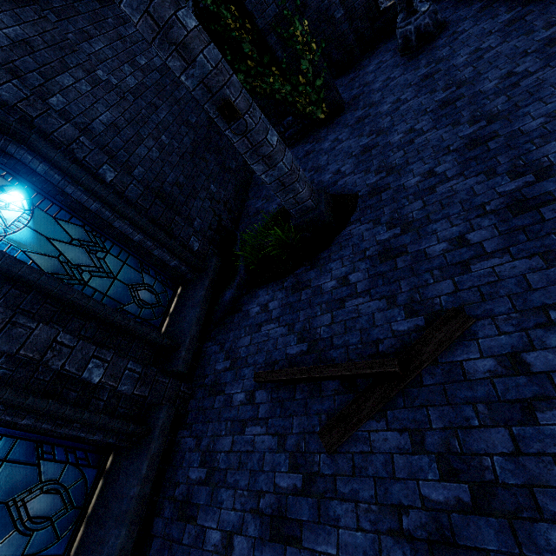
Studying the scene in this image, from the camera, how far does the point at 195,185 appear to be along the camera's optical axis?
6.64m

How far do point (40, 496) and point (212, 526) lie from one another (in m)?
2.06

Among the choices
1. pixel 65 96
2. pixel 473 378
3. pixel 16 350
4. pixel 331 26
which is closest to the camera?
pixel 473 378

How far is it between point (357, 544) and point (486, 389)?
1.69m

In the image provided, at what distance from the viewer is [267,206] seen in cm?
715

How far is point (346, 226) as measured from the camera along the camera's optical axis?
4754 millimetres

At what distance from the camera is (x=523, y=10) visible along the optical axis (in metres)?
5.16

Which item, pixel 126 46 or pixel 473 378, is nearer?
pixel 473 378

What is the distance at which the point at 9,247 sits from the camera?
3762 millimetres

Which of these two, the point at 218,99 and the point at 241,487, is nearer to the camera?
the point at 241,487

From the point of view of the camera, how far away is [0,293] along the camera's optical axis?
3248 mm

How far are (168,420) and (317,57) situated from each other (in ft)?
27.0

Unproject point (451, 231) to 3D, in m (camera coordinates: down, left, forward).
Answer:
(-0.58, -2.15, 3.45)

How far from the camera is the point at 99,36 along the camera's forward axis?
18.8 ft

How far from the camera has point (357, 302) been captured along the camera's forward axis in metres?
3.71

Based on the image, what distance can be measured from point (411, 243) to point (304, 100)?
5725mm

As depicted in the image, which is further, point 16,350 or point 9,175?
point 9,175

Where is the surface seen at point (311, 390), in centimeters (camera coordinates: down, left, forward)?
(137, -41, 339)

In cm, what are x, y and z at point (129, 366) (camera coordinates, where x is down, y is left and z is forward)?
(129, 217, 408)

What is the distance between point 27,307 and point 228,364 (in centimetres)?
276

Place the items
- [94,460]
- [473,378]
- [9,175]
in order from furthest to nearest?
1. [9,175]
2. [94,460]
3. [473,378]

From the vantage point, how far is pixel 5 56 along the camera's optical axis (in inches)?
163

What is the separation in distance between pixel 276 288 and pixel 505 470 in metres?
3.58
